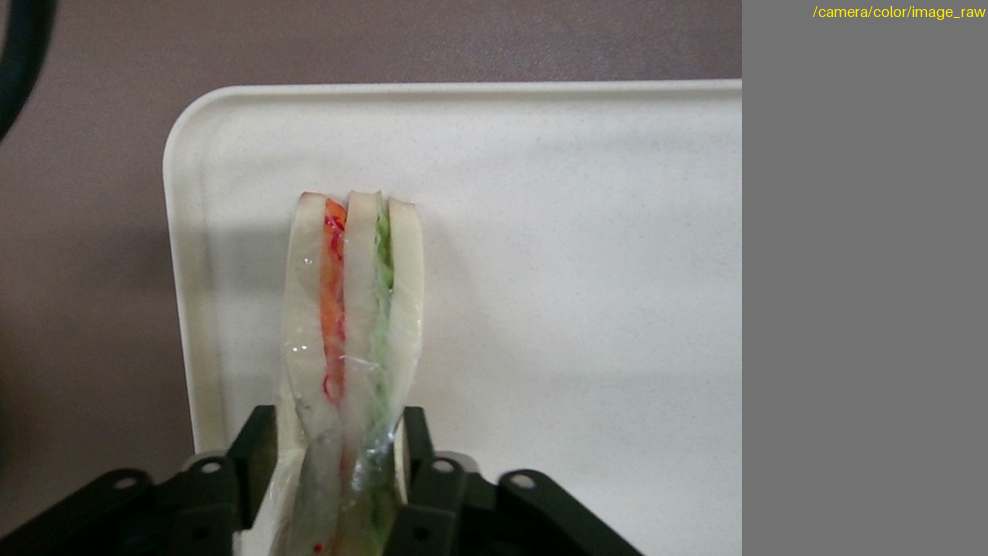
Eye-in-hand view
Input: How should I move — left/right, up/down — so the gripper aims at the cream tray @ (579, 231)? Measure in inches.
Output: 3.9 in right, 2.7 in up
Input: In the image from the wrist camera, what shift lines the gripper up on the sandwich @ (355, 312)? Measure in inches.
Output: 0.2 in right, 1.7 in up
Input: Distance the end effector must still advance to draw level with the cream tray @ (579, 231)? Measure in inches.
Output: About 1.3 in
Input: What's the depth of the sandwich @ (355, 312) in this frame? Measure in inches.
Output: About 6.0 in
